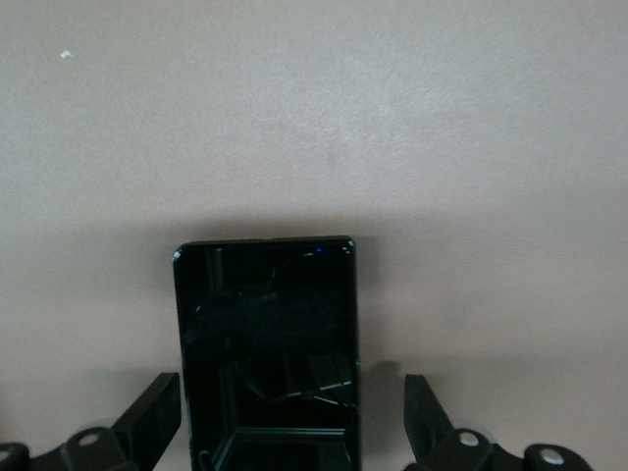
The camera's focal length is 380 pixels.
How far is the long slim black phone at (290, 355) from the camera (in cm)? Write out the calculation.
Real span ≈ 6.4 cm
Edges: (183, 359), (357, 353)
Apparent span = √((357 − 183)² + (359 − 353)²) = 174 px
Depth = focal length × real span / apparent span = 380 × 6.4 / 174 = 14.0 cm
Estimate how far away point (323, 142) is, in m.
0.147
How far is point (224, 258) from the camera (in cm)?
13.3
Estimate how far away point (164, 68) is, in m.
0.143
